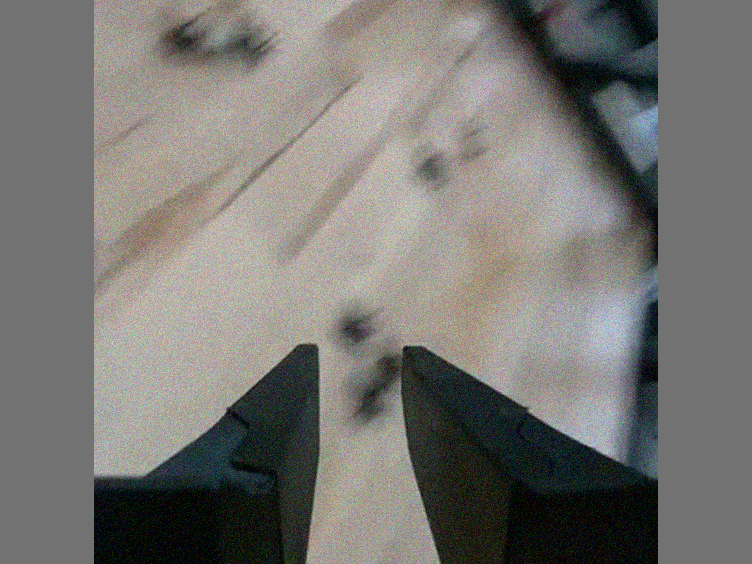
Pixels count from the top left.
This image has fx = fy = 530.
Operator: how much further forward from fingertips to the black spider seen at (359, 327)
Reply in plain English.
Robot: Looks like 6.5 inches.
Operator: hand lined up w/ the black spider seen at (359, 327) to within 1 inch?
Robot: No.
